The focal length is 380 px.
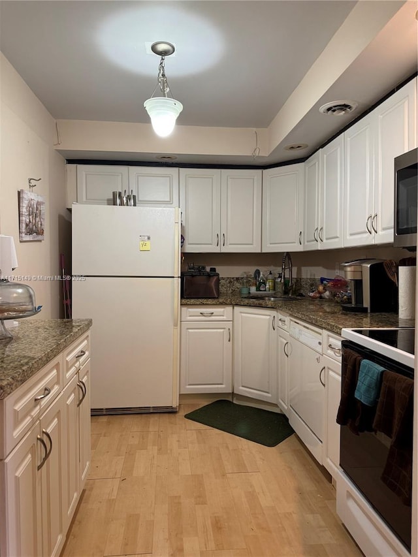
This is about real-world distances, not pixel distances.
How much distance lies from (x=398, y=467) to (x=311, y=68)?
2127 millimetres

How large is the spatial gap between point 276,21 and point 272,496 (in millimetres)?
2410

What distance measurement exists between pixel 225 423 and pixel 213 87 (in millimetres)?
2431

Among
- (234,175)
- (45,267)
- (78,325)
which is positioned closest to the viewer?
(78,325)

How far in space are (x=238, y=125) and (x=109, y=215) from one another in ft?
4.40

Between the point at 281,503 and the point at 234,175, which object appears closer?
the point at 281,503

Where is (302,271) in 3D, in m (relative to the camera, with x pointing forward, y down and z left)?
(3.85, -0.07, -0.95)

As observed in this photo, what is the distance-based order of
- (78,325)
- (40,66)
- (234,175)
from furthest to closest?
(234,175)
(40,66)
(78,325)

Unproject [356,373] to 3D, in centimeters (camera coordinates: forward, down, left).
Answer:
(158, 39, -61)

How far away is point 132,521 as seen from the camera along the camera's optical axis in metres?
1.81

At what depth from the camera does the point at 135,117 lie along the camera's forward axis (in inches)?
122

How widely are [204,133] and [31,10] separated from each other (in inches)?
66.6

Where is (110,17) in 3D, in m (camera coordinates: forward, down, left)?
(1.84, -1.26, 0.48)

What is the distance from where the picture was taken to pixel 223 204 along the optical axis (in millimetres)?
3596

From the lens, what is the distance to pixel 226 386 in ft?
11.0

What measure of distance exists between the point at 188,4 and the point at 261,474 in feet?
8.13

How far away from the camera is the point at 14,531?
1018mm

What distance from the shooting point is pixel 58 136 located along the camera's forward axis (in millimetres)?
3131

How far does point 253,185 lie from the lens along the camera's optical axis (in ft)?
11.8

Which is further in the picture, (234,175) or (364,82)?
(234,175)

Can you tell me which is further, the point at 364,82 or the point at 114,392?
the point at 114,392

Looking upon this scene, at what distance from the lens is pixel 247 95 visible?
2682mm

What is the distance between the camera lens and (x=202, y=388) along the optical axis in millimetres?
3322
